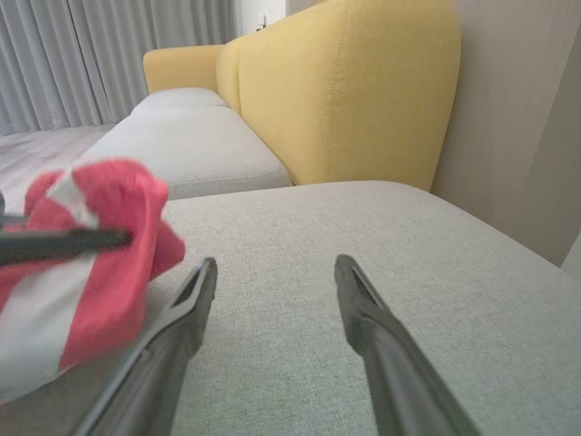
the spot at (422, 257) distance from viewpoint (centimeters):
33.5
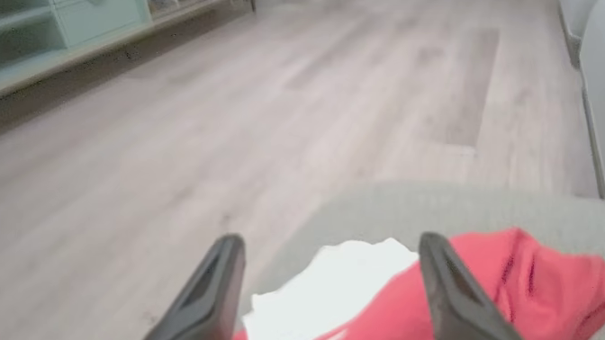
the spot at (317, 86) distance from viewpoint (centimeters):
163.3
